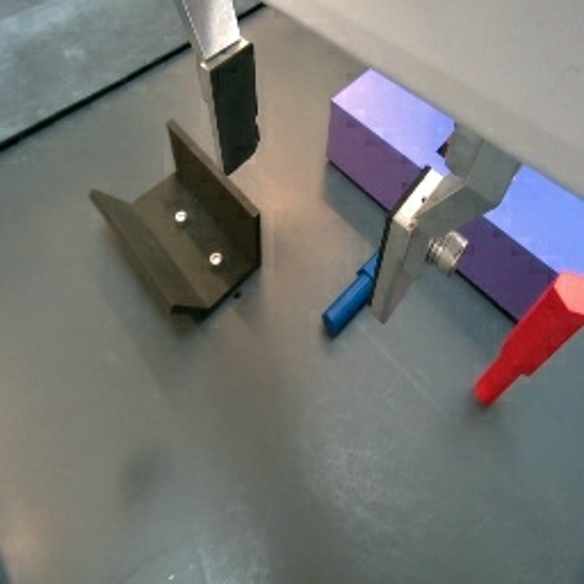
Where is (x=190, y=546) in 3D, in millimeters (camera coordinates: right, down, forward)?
(-58, 117, 215)

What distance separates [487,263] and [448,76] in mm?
256

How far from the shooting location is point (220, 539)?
0.217 metres

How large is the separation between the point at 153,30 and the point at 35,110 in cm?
15.3

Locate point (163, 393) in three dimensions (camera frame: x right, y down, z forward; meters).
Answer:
(-0.089, 0.055, 0.257)

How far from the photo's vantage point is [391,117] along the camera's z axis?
31.8 centimetres

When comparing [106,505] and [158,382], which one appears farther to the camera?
[158,382]

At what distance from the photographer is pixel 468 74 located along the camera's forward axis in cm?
6.1

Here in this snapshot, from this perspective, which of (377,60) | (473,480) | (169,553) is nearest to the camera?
(377,60)

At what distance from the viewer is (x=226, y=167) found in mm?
178

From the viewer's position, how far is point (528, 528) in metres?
0.224

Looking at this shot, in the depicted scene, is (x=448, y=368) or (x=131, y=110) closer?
(x=448, y=368)

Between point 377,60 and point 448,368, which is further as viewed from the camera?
point 448,368

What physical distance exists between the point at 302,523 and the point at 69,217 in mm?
286

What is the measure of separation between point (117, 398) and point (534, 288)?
0.312m

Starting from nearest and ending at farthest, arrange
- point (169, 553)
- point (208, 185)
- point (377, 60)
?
1. point (377, 60)
2. point (169, 553)
3. point (208, 185)

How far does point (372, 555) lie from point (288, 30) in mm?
476

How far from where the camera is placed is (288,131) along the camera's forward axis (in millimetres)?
391

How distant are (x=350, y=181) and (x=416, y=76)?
29.8 centimetres

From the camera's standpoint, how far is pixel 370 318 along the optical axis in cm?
28.9

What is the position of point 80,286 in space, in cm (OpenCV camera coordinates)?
(-17.1, -0.3, 29.5)

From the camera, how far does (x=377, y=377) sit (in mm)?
267

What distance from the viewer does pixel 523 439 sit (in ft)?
0.817
